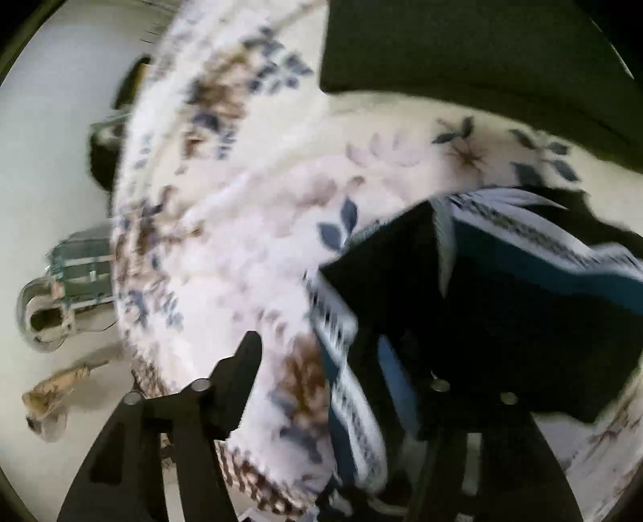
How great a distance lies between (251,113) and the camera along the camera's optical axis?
0.707ft

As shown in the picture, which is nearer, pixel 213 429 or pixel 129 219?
pixel 213 429

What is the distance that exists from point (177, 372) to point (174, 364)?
15mm

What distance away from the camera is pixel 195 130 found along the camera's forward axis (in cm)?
26.5

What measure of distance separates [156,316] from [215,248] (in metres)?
0.234

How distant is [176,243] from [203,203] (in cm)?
8.5

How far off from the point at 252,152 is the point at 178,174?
0.150 meters

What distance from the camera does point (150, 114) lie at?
1.169 feet

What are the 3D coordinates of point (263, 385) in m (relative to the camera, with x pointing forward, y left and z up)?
(0.250, 0.062, -0.126)

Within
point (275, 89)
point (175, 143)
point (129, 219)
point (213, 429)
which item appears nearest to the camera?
point (213, 429)

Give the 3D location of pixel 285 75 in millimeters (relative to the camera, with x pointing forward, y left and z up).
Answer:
(187, 35, 197)

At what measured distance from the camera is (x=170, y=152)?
11.82 inches

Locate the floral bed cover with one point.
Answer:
(241, 200)

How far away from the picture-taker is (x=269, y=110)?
0.203 m

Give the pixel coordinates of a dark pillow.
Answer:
(462, 48)

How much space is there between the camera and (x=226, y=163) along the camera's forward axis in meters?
0.239

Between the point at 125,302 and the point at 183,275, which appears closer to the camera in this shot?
the point at 183,275

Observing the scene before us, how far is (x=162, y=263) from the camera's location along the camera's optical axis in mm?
333

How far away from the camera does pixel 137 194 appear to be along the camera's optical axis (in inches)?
14.91
